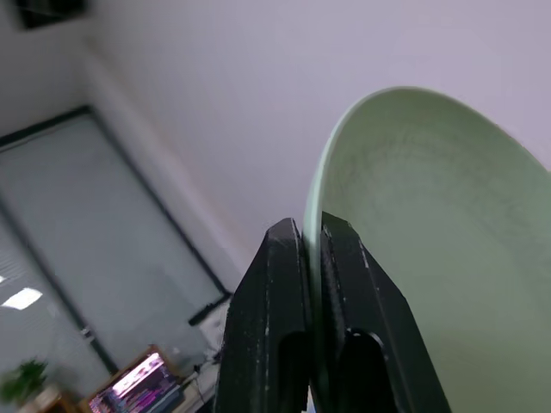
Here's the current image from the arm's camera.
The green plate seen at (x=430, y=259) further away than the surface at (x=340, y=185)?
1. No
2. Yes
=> 2
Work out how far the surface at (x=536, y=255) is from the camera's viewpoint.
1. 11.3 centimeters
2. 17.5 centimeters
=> 2
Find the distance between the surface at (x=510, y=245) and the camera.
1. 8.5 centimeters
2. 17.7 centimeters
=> 2
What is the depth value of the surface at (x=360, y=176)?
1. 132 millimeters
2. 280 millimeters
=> 1
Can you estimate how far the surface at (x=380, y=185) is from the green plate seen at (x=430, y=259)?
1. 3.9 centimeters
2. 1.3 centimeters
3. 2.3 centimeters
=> 1
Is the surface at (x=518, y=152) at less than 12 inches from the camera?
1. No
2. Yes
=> 2
